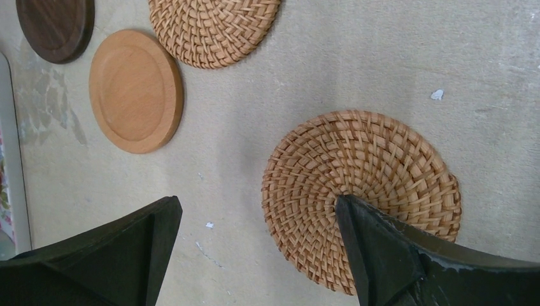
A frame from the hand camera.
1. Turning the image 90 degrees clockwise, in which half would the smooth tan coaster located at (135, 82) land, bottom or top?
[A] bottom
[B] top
B
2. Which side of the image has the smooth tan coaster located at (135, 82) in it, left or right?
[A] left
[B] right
A
